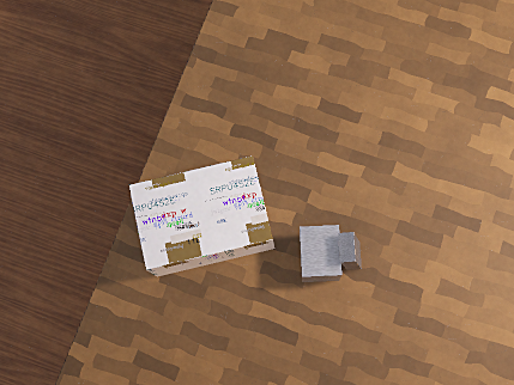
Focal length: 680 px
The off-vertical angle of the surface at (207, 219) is 90°.
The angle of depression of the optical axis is 75°.
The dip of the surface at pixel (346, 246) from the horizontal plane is 11°.
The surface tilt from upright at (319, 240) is 90°.
